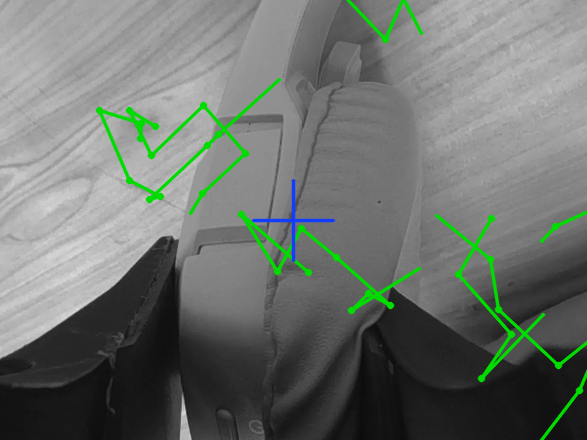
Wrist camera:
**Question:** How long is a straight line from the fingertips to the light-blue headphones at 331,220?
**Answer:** Looks like 1.8 inches.

